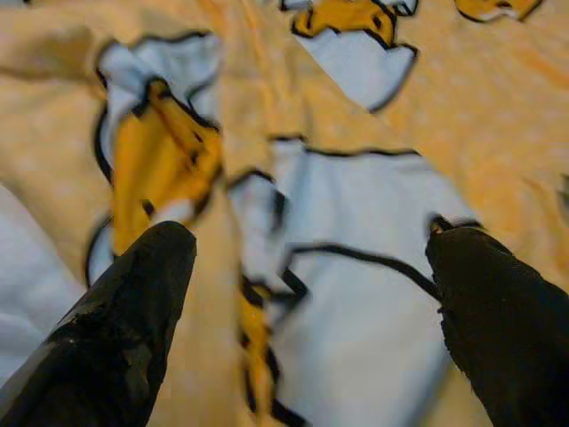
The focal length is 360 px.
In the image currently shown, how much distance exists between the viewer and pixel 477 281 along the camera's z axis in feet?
0.26

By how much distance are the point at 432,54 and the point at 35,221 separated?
0.35 meters

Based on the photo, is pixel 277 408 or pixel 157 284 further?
pixel 277 408

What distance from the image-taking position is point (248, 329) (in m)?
0.18

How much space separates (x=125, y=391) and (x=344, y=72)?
11.59 inches

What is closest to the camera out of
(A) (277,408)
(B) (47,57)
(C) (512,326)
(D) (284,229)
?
(C) (512,326)

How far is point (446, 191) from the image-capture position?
21.9 centimetres

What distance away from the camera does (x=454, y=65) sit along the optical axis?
0.31 m

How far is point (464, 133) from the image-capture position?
0.26m

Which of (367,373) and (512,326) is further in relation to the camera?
(367,373)

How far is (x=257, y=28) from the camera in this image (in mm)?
276

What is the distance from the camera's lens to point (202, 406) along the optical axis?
0.19 m

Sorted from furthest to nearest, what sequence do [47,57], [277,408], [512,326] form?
1. [47,57]
2. [277,408]
3. [512,326]

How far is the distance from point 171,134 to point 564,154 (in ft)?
0.87

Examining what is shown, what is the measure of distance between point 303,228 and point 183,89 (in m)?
0.13

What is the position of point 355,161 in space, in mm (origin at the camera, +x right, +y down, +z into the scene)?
(45, -32, 230)

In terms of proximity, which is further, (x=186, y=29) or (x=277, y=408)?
(x=186, y=29)

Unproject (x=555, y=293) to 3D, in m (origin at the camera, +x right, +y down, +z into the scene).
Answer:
(0.051, 0.015, 0.067)

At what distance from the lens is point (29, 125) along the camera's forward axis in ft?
0.75

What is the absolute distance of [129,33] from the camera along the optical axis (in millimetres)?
239

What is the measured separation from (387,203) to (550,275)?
10.4cm

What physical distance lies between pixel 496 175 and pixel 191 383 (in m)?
0.23

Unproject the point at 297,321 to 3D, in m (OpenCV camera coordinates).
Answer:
(0.006, 0.054, 0.175)
